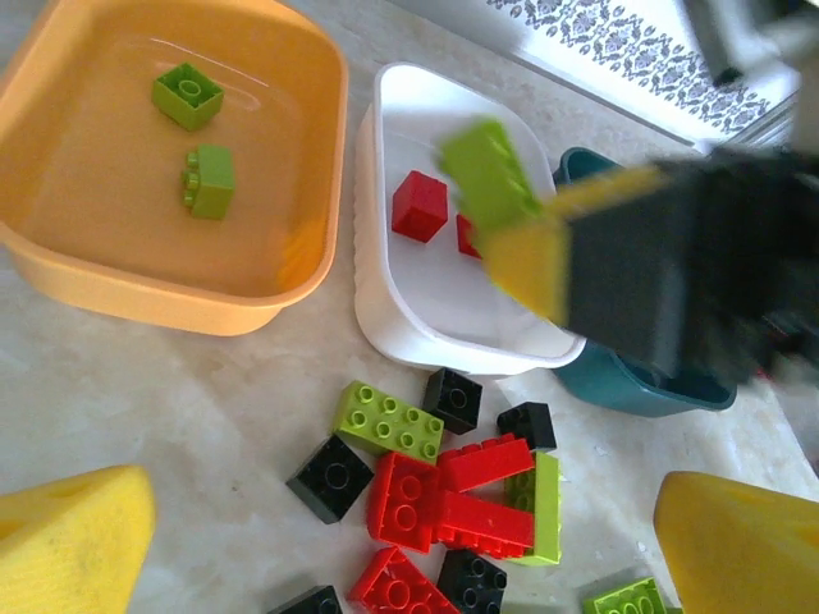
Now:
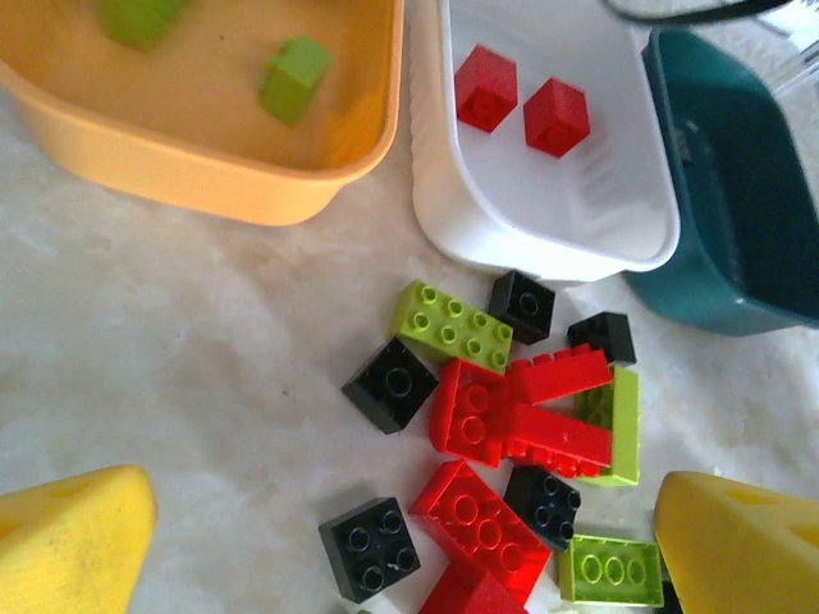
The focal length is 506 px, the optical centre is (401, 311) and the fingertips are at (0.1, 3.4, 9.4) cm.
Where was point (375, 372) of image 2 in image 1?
[316, 468]
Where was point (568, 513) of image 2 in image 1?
[495, 594]
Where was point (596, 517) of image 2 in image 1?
[527, 596]
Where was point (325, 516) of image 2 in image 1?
[268, 606]
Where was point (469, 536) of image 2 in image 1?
out of view
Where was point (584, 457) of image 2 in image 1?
[508, 539]
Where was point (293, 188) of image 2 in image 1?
[243, 311]
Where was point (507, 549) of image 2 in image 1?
out of view
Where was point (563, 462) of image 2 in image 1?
[489, 545]
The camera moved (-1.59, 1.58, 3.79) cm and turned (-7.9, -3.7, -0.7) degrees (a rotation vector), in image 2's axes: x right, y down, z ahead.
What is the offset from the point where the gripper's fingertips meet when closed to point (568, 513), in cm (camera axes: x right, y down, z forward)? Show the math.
In image 1: (495, 594)
Lens distortion: small
Corrected for the turn = (495, 594) rotated by (7.9, 3.7, 0.7) degrees = (519, 513)
Disparity in x = 519 - 568 = -49 px
Pixels from centre = 519 - 401 = 118 px
Depth = (focal length * move right - pixels from centre * move ahead) / disparity = (506 * (-1.59) - 118 * 3.79) / (-49) = (-804.54 - 447.22) / (-49) = -1251.76 / (-49) = 25.5 cm
Right of the camera = (x - centre x) * depth / focal length = (568 - 401) * 25.5 / 506 = 8.4 cm
Down from the camera = (y - centre y) * depth / focal length = (513 - 311) * 25.5 / 506 = 10.2 cm
From the fingertips = (right, down, depth) - fingertips = (8.4, 10.2, 25.5) - (0.1, 3.4, 9.4) = (8.3, 6.8, 16.1) cm
Is that point where the fingertips would close? no
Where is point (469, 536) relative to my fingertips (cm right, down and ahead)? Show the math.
In image 1: out of view, so can't triangulate
Depth ≈ 22.9 cm
Right of the camera = (x - centre x) * depth / focal length = (469 - 401) * 22.9 / 506 = 3.1 cm
Down from the camera = (y - centre y) * depth / focal length = (536 - 311) * 22.9 / 506 = 10.2 cm
From the fingertips = (right, down, depth) - fingertips = (3.1, 10.2, 22.9) - (0.1, 3.4, 9.4) = (3.0, 6.8, 13.5) cm
Is that point where the fingertips would close? no
